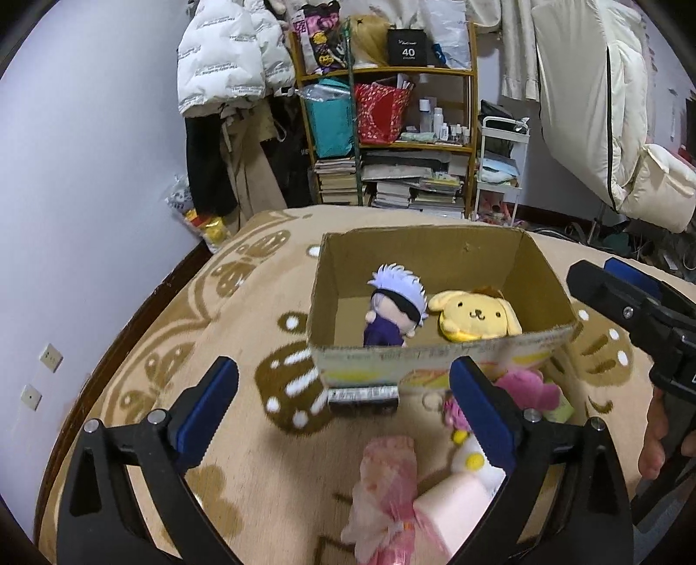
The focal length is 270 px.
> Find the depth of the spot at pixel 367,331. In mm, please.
Estimated at 274 mm.
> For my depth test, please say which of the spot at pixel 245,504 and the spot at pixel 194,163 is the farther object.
I'd go with the spot at pixel 194,163.
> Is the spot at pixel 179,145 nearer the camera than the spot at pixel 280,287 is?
no
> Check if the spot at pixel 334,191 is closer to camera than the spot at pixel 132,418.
no
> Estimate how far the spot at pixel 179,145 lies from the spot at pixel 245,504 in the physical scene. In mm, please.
Estimated: 1321 mm.
